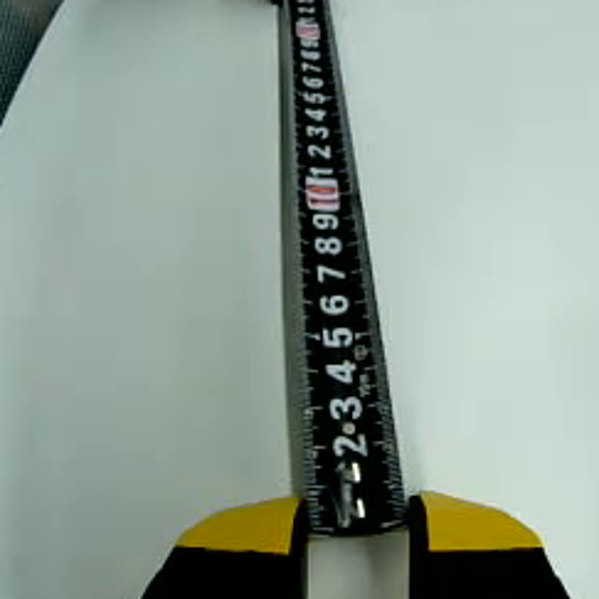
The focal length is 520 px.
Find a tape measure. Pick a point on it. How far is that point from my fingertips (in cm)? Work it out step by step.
Where the fingertips would meet: at (374, 474), depth ≈ 12.5 cm
Tape measure: at (348, 484), depth ≈ 11.2 cm
Ahead = object depth - fingertip depth = 11.2 - 12.5 = -1.3 cm
Right of the fingertips ≈ -0.6 cm
Down from the fingertips ≈ -0.4 cm
Straight-line distance = sqrt(ahead^2 + right^2 + down^2) = sqrt((-1.3)^2 + (-0.6)^2 + (-0.4)^2) = 1.5 cm
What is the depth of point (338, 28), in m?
0.245
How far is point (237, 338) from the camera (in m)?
0.154
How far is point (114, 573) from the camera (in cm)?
11.4
